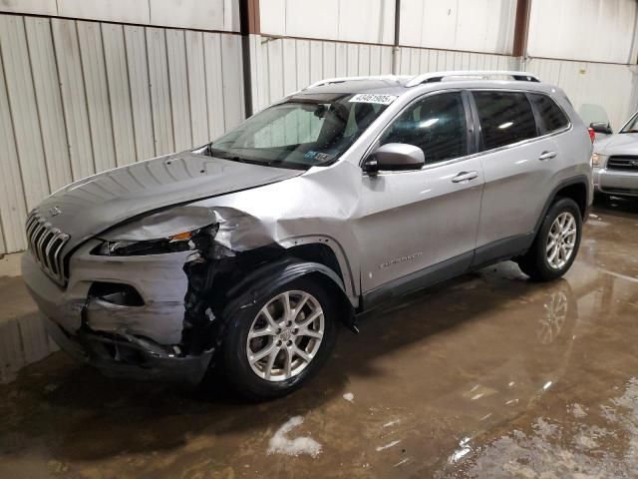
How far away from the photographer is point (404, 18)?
8.31 metres

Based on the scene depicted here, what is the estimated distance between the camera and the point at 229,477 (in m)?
2.32

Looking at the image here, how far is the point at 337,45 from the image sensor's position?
24.2ft

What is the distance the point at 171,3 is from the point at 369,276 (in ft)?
14.6

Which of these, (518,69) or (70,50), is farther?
(518,69)

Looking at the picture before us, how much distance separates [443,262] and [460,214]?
0.35 meters

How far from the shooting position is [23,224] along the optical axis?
541cm

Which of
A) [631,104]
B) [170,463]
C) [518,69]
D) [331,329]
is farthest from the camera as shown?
[631,104]

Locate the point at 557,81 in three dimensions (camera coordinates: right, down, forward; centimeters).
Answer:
(514, -340, 1116)

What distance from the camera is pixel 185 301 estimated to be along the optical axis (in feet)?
7.98

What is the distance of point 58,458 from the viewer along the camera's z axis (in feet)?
8.01

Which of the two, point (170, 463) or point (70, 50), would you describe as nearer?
point (170, 463)

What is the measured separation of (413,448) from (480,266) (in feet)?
5.89

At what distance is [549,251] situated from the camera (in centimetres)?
454

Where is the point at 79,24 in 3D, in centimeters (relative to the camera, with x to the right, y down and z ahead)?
(-244, -219, 529)

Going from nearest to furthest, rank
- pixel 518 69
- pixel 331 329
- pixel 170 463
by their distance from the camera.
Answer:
pixel 170 463 → pixel 331 329 → pixel 518 69

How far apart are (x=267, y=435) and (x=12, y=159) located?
4.22 meters

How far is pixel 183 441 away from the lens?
101 inches

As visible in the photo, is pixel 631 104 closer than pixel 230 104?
No

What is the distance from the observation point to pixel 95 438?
8.46ft

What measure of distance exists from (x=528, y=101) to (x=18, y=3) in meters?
4.76

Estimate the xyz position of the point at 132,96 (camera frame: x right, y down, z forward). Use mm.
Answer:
(-2069, -1584, 5738)

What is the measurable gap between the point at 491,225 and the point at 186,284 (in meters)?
2.38
